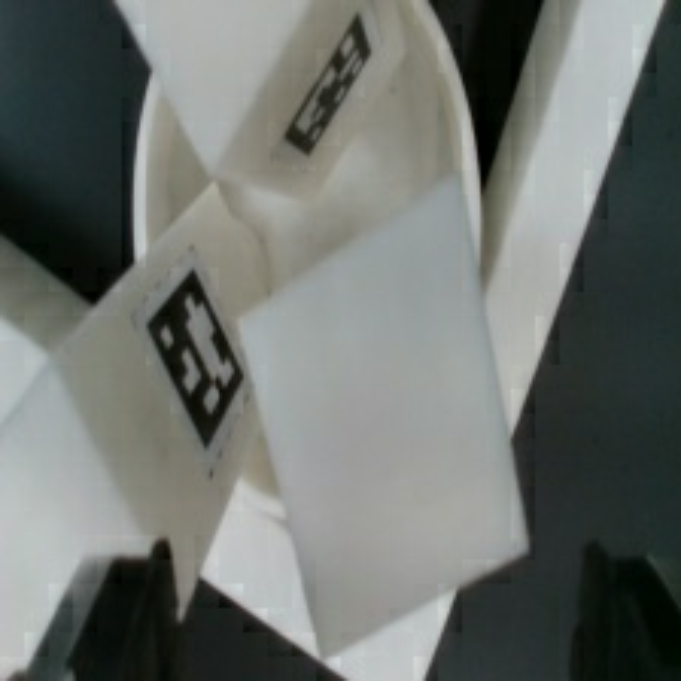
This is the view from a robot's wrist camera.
(1) How wide is the white block at 378,387, so I know how far to open the claw, in cm?
Solution: 3.4
(2) how far away is the white block at 378,387 from the camera in this shot
Answer in cm.
Solution: 7.1
